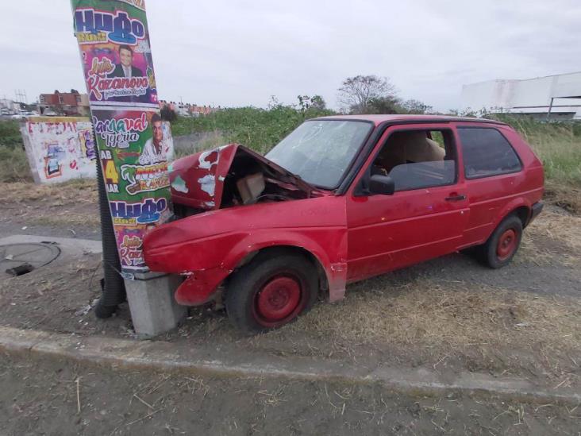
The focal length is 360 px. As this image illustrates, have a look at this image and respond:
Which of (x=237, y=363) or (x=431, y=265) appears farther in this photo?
(x=431, y=265)

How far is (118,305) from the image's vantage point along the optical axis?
3.09 m

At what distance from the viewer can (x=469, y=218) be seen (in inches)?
137

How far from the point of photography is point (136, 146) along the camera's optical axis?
7.76 feet

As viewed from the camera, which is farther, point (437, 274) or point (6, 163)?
point (6, 163)

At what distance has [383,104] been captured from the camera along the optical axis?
2380 centimetres

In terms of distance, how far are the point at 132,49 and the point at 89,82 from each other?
34cm

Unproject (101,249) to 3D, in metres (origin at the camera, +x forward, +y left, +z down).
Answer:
(4.50, 2.39, 0.40)

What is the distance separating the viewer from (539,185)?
13.7 ft

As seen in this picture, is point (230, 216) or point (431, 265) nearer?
point (230, 216)

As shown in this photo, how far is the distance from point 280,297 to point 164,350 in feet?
3.06

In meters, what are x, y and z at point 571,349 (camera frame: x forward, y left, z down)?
(2.75, -2.16, 1.01)

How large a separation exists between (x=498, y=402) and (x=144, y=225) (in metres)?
2.64

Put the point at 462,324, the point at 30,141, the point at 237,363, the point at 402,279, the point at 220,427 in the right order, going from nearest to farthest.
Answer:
the point at 220,427 < the point at 237,363 < the point at 462,324 < the point at 402,279 < the point at 30,141

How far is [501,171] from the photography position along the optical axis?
148 inches

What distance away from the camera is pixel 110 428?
6.94 feet

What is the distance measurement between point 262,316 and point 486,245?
2755 millimetres

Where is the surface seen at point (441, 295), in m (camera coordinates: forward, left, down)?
(3.50, -1.48, 0.75)

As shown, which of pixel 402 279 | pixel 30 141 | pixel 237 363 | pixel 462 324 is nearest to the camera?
pixel 237 363

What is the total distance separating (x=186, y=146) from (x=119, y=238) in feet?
33.5

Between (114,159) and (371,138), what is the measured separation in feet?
6.36

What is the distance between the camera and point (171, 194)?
9.09 ft

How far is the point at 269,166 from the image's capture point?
8.86 feet
